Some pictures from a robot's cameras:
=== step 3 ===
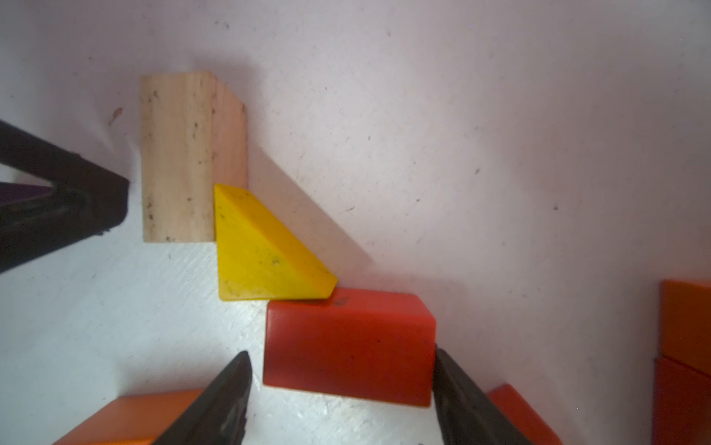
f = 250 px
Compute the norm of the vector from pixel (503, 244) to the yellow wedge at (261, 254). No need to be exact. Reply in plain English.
distance from pixel (503, 244) to the yellow wedge at (261, 254) is roughly 4 in
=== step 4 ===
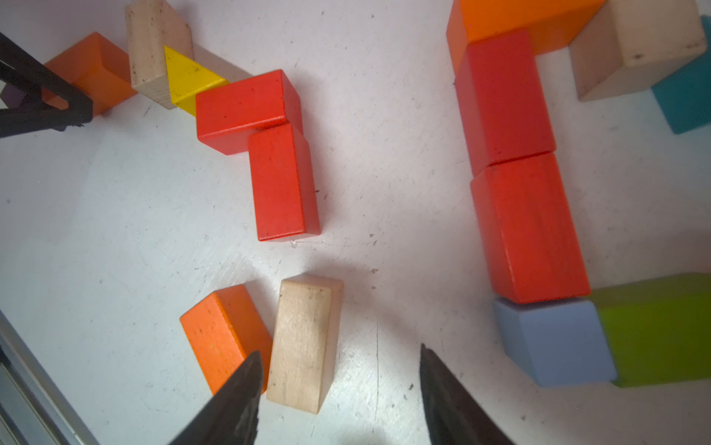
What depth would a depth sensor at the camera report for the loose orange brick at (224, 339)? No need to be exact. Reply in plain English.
From the lens, the loose orange brick at (224, 339) is about 6 in away.
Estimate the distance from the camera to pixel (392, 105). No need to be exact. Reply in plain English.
From the lens, pixel (392, 105) is about 6 in away.
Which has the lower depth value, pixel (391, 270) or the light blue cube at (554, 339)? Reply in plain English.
Pixel (391, 270) and the light blue cube at (554, 339) differ in depth, and the closer of them is the light blue cube at (554, 339).
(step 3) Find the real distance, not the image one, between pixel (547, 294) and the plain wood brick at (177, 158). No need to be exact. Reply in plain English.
Straight-line distance, pixel (547, 294) to the plain wood brick at (177, 158): 6 in.
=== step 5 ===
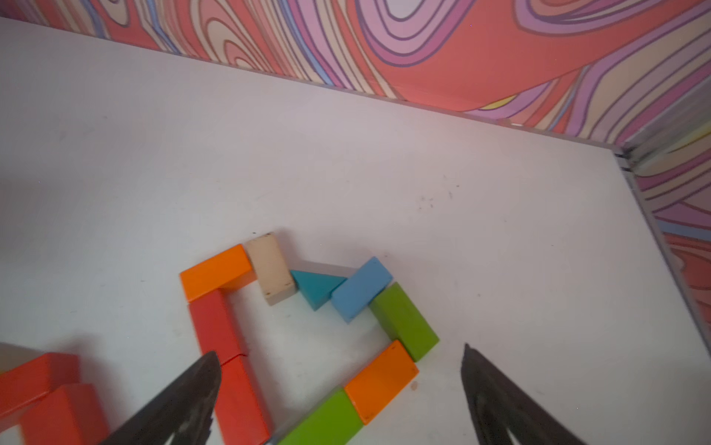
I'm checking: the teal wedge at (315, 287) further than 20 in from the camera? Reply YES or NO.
NO
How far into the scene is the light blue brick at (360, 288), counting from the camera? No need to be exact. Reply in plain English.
The distance from the camera to the light blue brick at (360, 288) is 9 in.
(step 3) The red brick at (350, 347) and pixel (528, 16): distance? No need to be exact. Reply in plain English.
The red brick at (350, 347) and pixel (528, 16) are 6 in apart.
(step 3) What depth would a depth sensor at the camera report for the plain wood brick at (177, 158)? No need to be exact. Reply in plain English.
The distance from the camera to the plain wood brick at (177, 158) is 4 in.
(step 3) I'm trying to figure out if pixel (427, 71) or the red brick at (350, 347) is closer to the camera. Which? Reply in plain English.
Out of pixel (427, 71) and the red brick at (350, 347), closest to the camera is the red brick at (350, 347).
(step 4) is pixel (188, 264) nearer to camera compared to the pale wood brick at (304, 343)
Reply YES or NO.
NO
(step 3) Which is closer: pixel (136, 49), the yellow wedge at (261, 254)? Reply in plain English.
Between pixel (136, 49) and the yellow wedge at (261, 254), the one closer to the camera is the yellow wedge at (261, 254).
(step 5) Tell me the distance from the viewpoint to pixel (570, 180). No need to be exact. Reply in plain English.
By my estimate, pixel (570, 180) is 15 in from the camera.
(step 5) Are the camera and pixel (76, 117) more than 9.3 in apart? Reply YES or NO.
YES
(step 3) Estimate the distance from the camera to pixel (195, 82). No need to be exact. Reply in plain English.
From where the picture was taken, pixel (195, 82) is about 4 in away.
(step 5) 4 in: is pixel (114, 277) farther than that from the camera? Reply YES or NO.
YES
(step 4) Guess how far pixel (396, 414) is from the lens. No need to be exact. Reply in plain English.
Relative to the camera, pixel (396, 414) sits at a depth of 6 in.
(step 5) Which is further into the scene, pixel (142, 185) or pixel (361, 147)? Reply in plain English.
Of pixel (142, 185) and pixel (361, 147), the more remote from the camera is pixel (361, 147).
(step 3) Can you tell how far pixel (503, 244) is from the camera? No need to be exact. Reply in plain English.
Pixel (503, 244) appears at a camera distance of 4 in.
